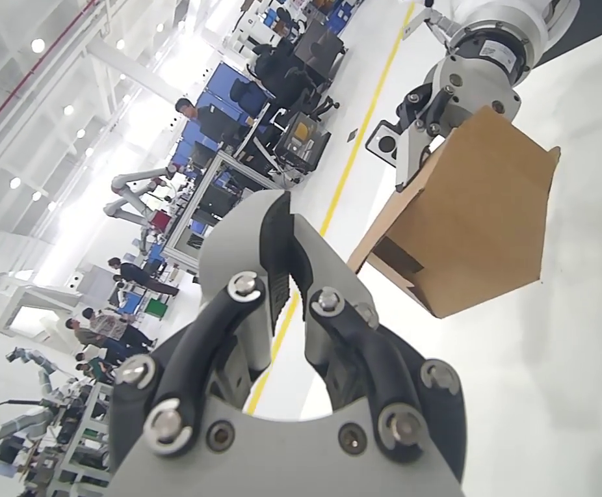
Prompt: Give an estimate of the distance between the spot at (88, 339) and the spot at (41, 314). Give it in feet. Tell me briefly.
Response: I get 5.6 ft.

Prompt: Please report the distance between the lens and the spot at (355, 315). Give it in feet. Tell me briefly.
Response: It's 0.3 ft away.

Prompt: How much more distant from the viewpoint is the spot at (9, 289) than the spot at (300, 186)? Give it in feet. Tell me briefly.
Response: The spot at (9, 289) is 7.7 ft farther back.

